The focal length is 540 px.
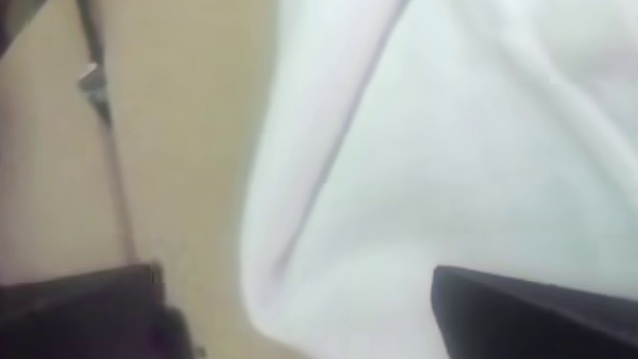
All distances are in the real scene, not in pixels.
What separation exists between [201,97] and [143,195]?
78mm

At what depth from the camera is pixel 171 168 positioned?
0.263 m

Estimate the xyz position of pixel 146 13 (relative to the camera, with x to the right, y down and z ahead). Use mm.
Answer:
(-91, -88, 263)

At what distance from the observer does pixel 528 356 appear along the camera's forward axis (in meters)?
0.075

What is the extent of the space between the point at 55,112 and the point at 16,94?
0.334 feet

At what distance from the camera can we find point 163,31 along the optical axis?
0.254 meters

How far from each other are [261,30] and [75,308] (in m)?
0.158

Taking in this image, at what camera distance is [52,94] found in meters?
0.363

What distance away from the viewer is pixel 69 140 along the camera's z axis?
350 millimetres

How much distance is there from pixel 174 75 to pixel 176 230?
0.261 feet

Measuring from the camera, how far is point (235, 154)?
0.230 meters

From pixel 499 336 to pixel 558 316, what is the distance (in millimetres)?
19

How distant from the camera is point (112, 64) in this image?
29.3 centimetres

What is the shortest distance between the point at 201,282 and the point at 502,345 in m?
0.199

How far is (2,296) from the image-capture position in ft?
0.222

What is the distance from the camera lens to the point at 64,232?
375 mm

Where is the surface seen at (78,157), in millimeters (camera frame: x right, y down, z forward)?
(-166, -13, 342)

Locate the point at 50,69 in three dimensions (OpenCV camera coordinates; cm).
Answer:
(-20.4, -8.1, 36.3)
